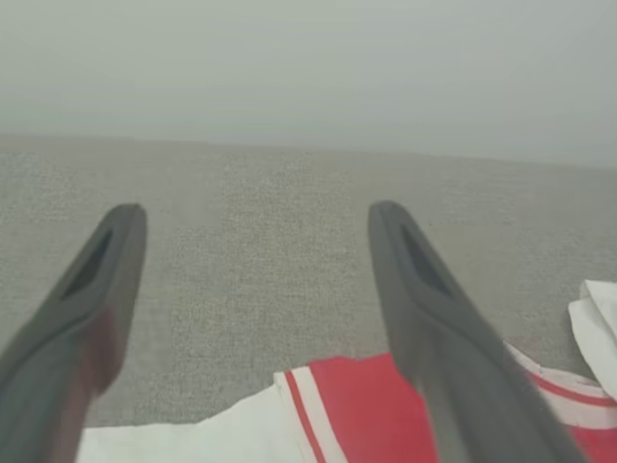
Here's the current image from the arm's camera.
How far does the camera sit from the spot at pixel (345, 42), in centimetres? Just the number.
60.2

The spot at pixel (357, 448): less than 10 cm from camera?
No

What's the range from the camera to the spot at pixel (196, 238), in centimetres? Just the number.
34.7

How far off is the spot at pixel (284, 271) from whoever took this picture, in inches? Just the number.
13.1

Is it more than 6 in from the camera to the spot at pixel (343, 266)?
Yes

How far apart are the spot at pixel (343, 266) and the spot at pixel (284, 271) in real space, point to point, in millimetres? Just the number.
36

